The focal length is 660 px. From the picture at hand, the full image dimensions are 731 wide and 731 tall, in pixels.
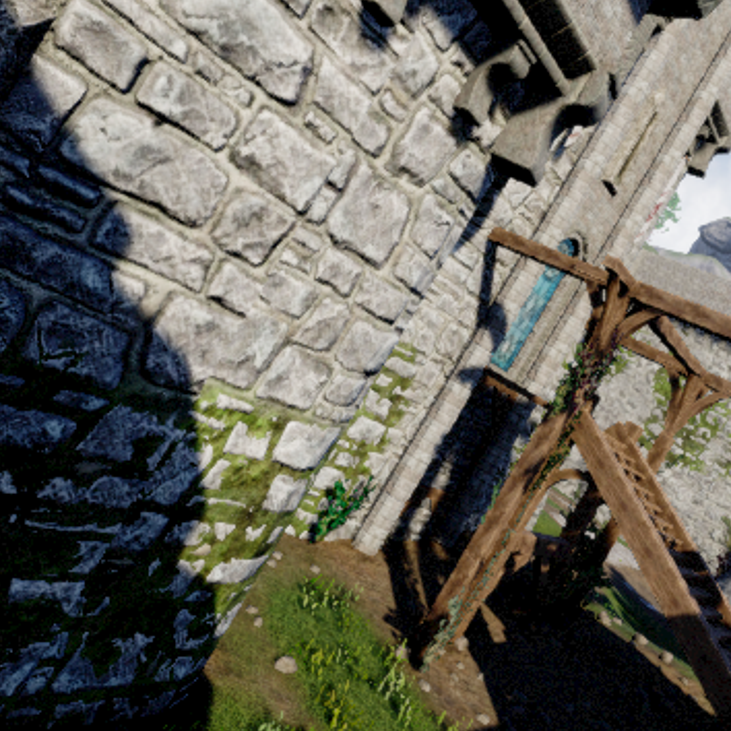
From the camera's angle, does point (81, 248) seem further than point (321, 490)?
No

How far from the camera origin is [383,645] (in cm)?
1199

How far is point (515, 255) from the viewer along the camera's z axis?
48.6 ft

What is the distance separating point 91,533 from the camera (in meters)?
6.08

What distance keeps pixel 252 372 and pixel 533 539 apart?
9504 mm

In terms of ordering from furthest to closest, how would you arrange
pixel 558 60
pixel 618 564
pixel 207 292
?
1. pixel 618 564
2. pixel 558 60
3. pixel 207 292

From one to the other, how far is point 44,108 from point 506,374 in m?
13.7

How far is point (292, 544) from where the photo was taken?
45.9ft

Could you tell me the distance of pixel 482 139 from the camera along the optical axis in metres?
6.88

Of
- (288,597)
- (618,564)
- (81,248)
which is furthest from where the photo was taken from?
(618,564)

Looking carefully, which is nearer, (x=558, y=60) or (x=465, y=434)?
(x=558, y=60)

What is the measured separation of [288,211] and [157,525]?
3.19 metres

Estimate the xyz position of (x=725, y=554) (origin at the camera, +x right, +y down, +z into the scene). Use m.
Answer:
(18.78, 9.75, 33.57)

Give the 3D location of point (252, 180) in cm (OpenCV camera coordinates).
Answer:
(-92, -154, 548)

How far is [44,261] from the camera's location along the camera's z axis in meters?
4.80

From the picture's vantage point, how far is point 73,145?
4567 mm

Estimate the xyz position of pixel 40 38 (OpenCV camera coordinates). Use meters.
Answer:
(-2.01, -2.04, 4.16)

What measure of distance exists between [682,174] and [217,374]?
1682cm

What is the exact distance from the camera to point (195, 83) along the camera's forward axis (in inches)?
191

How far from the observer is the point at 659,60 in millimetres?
14116

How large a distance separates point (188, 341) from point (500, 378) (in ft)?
32.5

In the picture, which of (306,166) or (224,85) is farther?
(306,166)

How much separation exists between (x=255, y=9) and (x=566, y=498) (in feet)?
115
